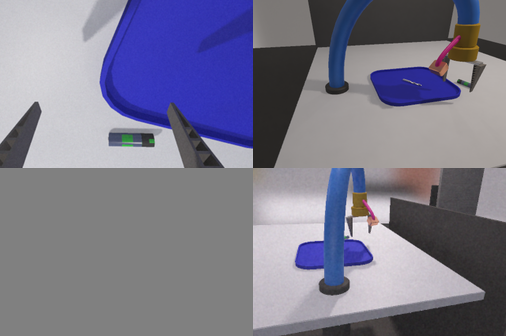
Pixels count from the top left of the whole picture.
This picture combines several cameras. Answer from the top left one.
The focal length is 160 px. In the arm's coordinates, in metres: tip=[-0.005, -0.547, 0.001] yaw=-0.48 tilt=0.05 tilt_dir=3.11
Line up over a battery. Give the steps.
Battery: at (131, 139)
Spot straight below the gripper: (107, 70)
Error right in the image ≈ 0.036 m
Error up in the image ≈ -0.117 m
Image right, in the arm's axes = (cos(yaw), sin(yaw)) = (cos(-0.48), sin(-0.48)) = (0.887, -0.462)
Image up, in the arm's axes = (-sin(yaw), cos(yaw)) = (0.462, 0.887)
Move = error right · image right + error up · image up = 0.036 · (0.887, -0.462) + (-0.117) · (0.462, 0.887) = (-0.022, -0.120) m
New position = tip + move = (-0.005, -0.547) + (-0.022, -0.120) = (-0.027, -0.667) m
Distance to move = √((-0.022)² + (-0.120)²) = 0.122 m
Lined up to begin with (within 0.02 m)? 0.122 ≥ 0.02, so no
